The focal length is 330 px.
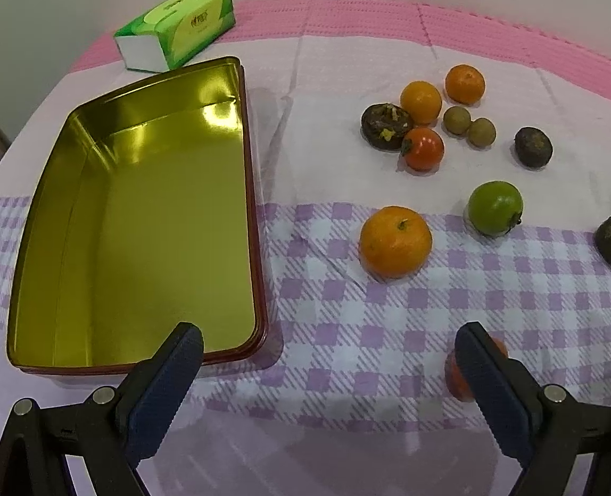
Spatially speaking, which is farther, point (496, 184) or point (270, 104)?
point (270, 104)

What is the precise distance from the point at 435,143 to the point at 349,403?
0.176m

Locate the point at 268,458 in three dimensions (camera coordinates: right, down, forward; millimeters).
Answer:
(-22, 112, 148)

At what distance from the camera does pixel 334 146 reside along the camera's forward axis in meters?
0.242

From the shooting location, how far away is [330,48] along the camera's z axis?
1.034 ft

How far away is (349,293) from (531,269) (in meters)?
0.126

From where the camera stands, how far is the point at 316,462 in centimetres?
14.6

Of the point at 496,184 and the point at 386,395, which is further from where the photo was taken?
the point at 496,184

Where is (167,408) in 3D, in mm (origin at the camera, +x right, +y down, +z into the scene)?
(-40, 46, 80)

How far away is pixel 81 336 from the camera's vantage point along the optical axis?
0.186 meters

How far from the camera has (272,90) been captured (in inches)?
11.16

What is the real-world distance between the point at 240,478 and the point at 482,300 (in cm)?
17.4

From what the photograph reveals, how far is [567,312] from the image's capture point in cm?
16.6

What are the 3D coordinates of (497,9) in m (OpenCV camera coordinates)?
(0.292, -0.371, 0.344)

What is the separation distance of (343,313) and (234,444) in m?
0.097

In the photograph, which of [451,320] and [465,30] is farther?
[465,30]

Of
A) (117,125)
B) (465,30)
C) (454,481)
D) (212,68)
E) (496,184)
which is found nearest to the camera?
(454,481)

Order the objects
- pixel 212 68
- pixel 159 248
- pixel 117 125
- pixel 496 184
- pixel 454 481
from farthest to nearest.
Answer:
pixel 117 125 → pixel 212 68 → pixel 159 248 → pixel 496 184 → pixel 454 481

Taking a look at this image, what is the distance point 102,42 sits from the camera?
42.2cm

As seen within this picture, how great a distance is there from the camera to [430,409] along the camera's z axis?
0.153 metres

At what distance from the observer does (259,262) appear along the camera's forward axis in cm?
15.2

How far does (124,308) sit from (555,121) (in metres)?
0.417

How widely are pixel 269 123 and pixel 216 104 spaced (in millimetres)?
62
